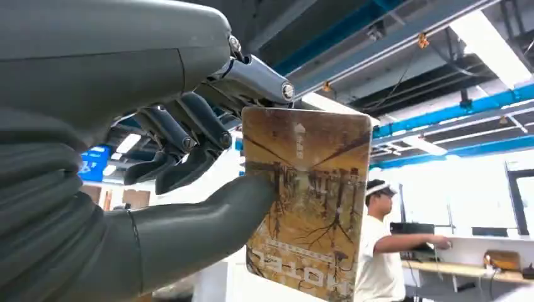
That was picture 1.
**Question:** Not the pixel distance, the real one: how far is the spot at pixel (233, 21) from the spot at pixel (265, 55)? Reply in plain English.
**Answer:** Straight-line distance, the spot at pixel (233, 21) to the spot at pixel (265, 55): 1.8 ft.

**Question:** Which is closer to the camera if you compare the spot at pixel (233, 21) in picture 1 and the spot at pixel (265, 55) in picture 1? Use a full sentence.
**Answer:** Of the spot at pixel (265, 55) in picture 1 and the spot at pixel (233, 21) in picture 1, the one nearer the lens is the spot at pixel (233, 21) in picture 1.

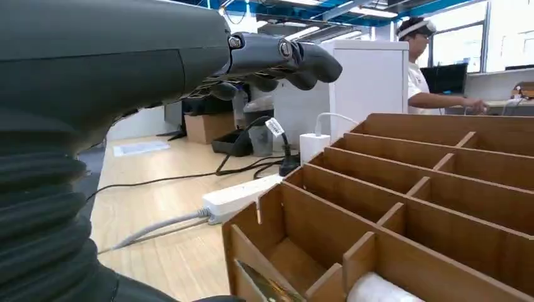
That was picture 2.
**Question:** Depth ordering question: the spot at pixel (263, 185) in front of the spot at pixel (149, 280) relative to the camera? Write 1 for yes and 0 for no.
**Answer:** 0

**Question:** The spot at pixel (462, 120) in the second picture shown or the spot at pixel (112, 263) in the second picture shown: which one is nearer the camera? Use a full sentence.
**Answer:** In the comparison between the spot at pixel (462, 120) in the second picture shown and the spot at pixel (112, 263) in the second picture shown, the closer to the camera is the spot at pixel (462, 120) in the second picture shown.

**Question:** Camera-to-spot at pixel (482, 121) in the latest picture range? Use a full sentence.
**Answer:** The camera's distance to the spot at pixel (482, 121) in the latest picture comes out to 0.6 ft.

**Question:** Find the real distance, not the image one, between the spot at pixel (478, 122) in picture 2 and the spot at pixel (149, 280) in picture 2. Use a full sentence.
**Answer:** The distance from the spot at pixel (478, 122) in picture 2 to the spot at pixel (149, 280) in picture 2 is 1.0 ft.

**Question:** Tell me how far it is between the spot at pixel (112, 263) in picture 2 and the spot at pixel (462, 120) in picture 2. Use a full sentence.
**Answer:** Taking depth into account, the spot at pixel (112, 263) in picture 2 and the spot at pixel (462, 120) in picture 2 are 1.2 ft apart.

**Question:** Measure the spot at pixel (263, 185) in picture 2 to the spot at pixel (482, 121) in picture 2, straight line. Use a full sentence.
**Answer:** Between the spot at pixel (263, 185) in picture 2 and the spot at pixel (482, 121) in picture 2, the distance is 1.1 ft.

